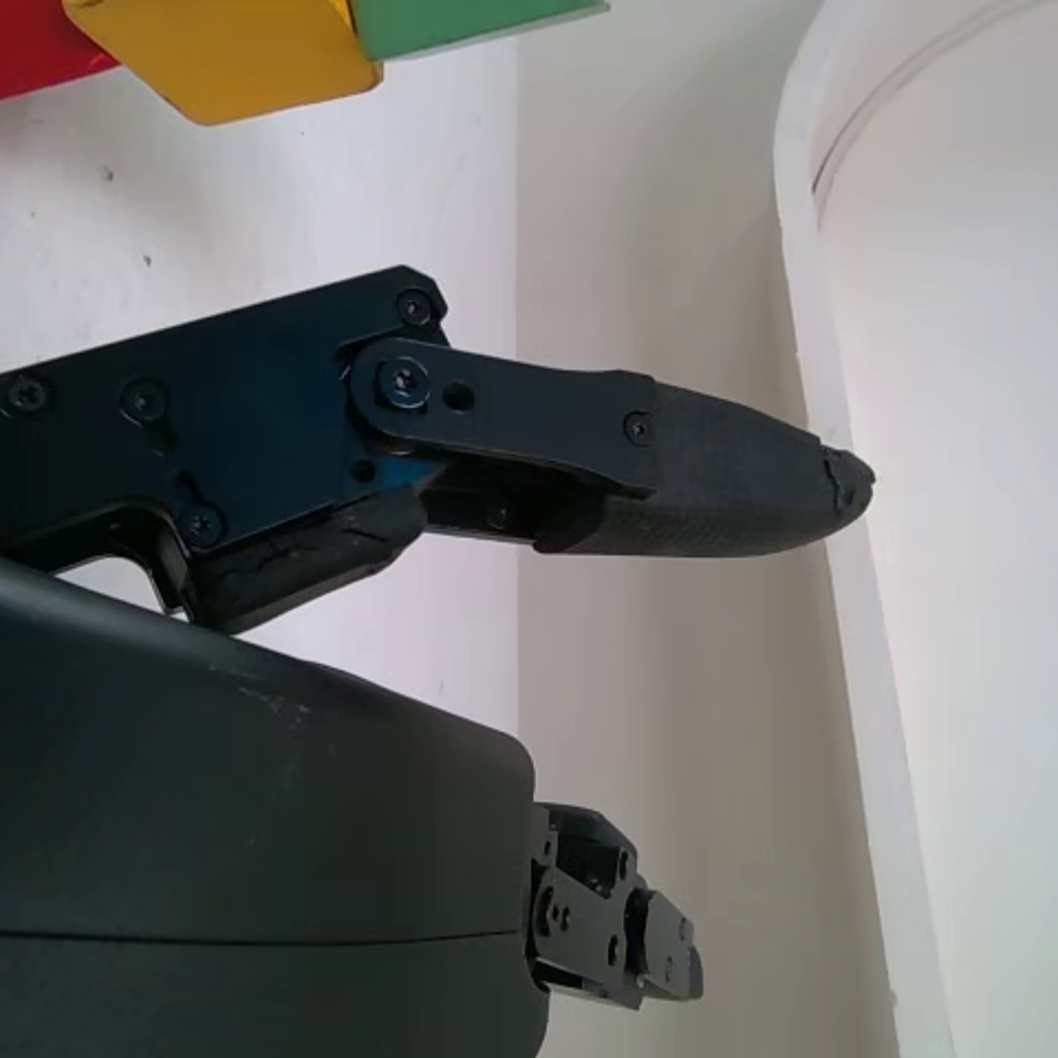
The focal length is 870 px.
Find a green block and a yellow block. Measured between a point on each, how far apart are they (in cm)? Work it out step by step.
Green block: at (380, 31), depth: about 16.9 cm
Yellow block: at (232, 60), depth: about 17.2 cm
Gap across the image: about 3.0 cm
Depth gap = 17.2 - 16.9 = 0.3 cm
Total distance = sqrt(gap across the image^2 + depth gap^2) = sqrt(3.0^2 + 0.3^2) = 3.0 cm
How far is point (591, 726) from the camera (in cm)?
73.9
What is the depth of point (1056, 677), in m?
0.718
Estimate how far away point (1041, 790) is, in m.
0.692
